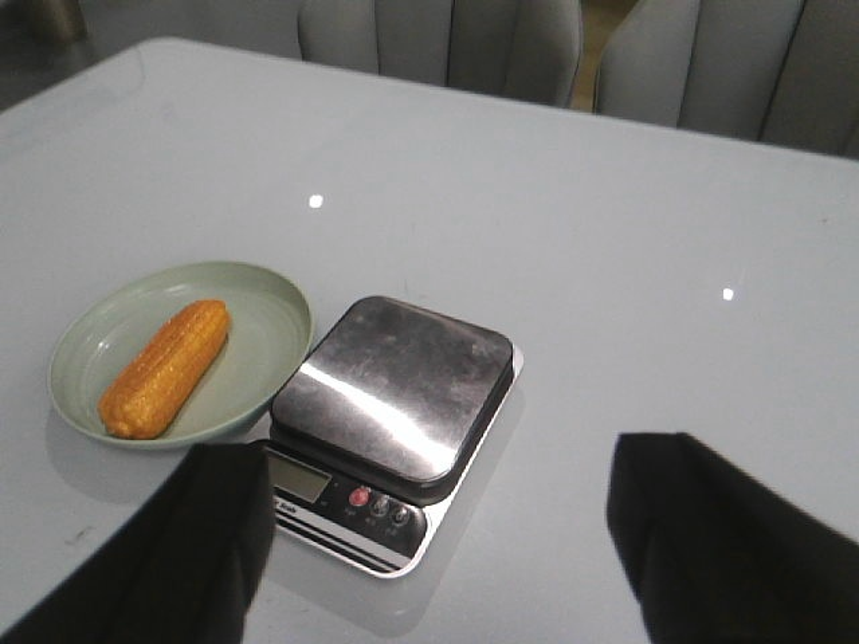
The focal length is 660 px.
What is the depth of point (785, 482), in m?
0.438
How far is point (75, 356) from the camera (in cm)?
51.7
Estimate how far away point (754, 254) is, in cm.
62.3
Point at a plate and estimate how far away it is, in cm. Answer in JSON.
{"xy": [270, 336], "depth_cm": 54.1}
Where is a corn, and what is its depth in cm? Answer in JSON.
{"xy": [148, 395], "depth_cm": 45.2}
